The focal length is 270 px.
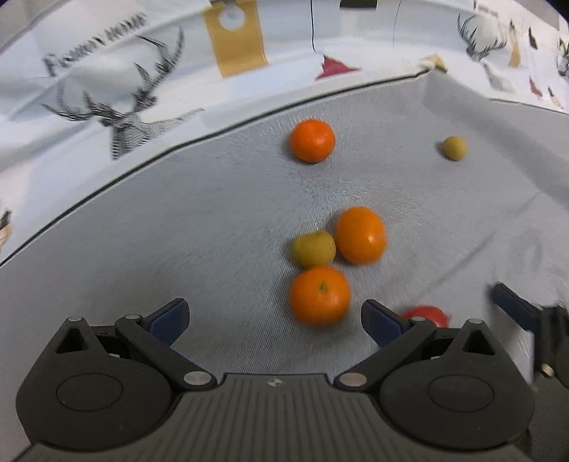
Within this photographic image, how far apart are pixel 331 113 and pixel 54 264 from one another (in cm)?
30.5

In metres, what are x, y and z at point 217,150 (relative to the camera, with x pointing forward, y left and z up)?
(0.222, 0.053, 0.078)

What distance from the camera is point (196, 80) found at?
0.873ft

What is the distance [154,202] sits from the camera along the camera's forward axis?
20.4cm

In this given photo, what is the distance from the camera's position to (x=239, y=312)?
0.170m

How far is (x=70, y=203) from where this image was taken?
21.0 centimetres

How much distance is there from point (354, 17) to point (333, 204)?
277 millimetres

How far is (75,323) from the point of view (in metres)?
0.075

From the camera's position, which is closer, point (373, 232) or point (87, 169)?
point (373, 232)

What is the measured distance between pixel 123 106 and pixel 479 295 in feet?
1.362

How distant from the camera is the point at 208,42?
236 millimetres

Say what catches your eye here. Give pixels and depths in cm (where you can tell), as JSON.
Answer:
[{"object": "small yellow fruit", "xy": [454, 148], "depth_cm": 21.5}, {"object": "red tomato", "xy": [425, 315]}, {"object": "yellow-green fruit", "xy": [314, 248], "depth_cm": 16.6}]

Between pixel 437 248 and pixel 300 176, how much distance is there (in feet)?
0.415

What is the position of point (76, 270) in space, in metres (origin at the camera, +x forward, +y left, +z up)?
(0.181, 0.175, -0.028)

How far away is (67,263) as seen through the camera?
18.4cm

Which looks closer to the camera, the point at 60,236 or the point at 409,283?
the point at 409,283

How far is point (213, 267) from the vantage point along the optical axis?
0.183 metres
